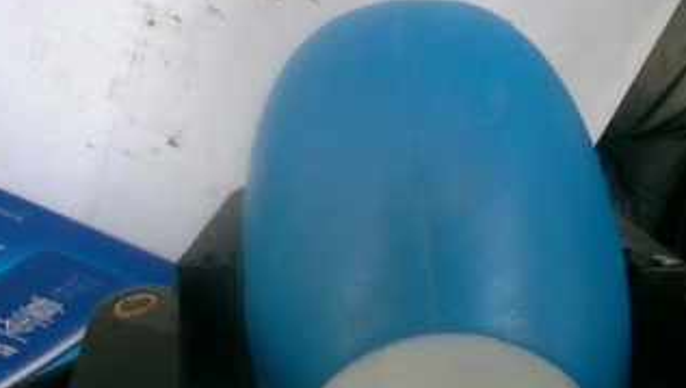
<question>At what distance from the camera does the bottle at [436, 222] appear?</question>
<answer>Approximately 67 mm</answer>
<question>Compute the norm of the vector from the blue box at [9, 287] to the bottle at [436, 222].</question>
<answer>Approximately 273 mm</answer>
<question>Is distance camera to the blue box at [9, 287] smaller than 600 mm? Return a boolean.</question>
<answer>True</answer>
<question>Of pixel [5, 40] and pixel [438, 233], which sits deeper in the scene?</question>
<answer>Pixel [5, 40]</answer>
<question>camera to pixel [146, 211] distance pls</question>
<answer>Approximately 337 mm</answer>
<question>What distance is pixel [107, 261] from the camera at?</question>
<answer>Approximately 314 mm</answer>
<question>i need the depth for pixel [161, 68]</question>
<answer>Approximately 309 mm</answer>
